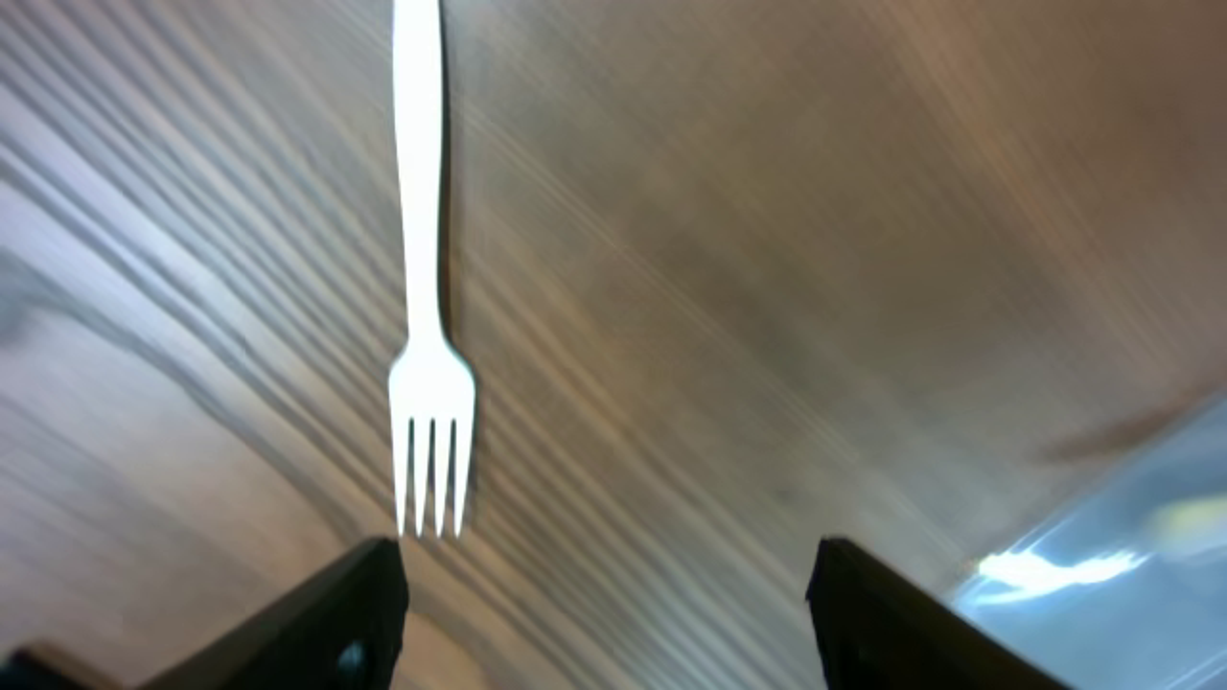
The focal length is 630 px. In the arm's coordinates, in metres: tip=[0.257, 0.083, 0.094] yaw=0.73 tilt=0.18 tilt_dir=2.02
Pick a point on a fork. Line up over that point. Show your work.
Fork: at (432, 386)
Where the gripper would land: (594, 356)
Gap right in the picture ≈ -0.053 m
Gap up in the picture ≈ -0.009 m
Picture right, in the arm's axes = (cos(yaw), sin(yaw)) = (cos(0.73), sin(0.73)) = (0.745, 0.667)
Picture up, in the arm's axes = (-sin(yaw), cos(yaw)) = (-0.667, 0.745)
Move = gap right * picture right + gap up * picture up = -0.053 * (0.745, 0.667) + (-0.009) * (-0.667, 0.745) = (-0.033, -0.042) m
Target = tip + move = (0.257, 0.083) + (-0.033, -0.042) = (0.224, 0.041) m
Distance to move = sqrt((-0.033)^2 + (-0.042)^2) = 0.053 m
Lined up before moving (within 0.02 m)? 0.053 >= 0.02, so no
